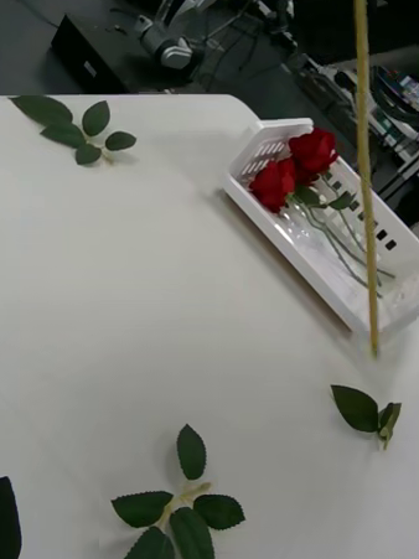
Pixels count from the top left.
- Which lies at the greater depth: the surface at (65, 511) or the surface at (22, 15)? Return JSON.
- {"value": "surface at (22, 15)"}
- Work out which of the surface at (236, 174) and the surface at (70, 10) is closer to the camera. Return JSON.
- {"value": "surface at (236, 174)"}
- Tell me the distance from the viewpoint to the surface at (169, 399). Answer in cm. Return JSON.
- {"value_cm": 44.9}
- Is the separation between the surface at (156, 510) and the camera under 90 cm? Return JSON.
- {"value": true}
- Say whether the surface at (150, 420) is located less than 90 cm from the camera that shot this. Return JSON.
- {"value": true}
